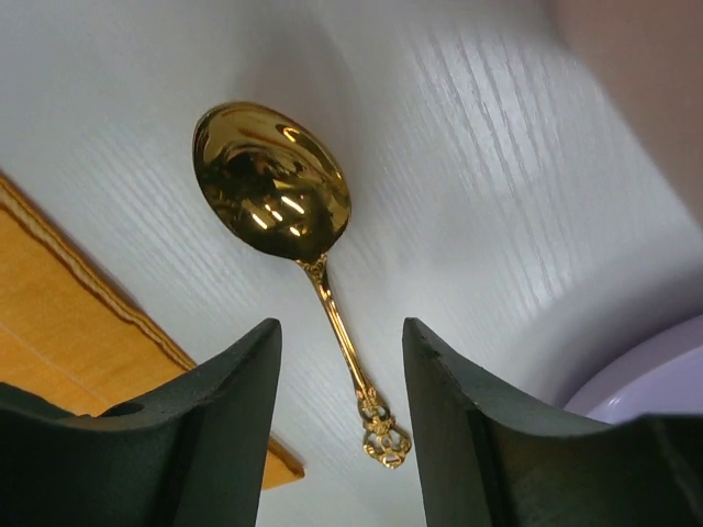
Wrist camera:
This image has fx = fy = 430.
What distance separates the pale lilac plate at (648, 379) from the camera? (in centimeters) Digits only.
16.6
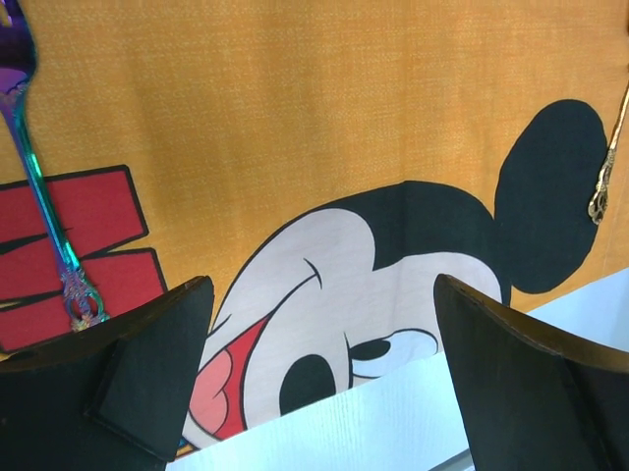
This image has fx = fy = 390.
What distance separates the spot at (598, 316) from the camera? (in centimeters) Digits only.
40.4
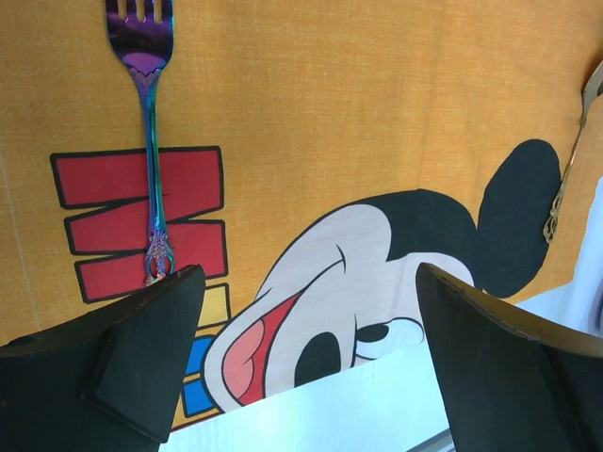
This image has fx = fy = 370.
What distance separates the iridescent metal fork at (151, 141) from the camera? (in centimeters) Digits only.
16.9
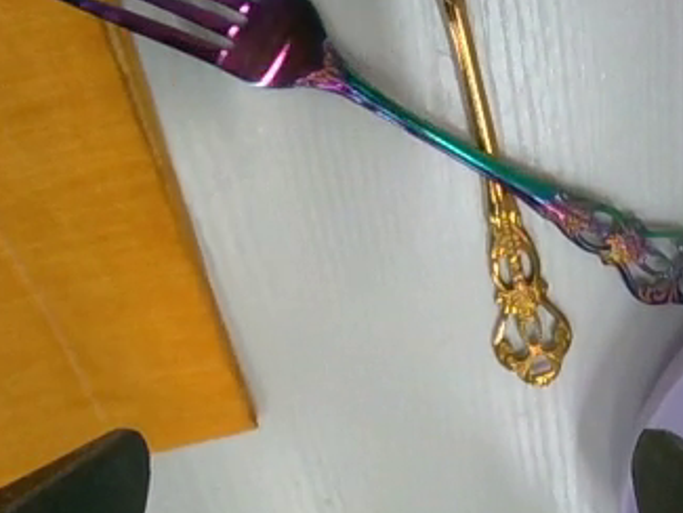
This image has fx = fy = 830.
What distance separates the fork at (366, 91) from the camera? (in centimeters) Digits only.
21.7
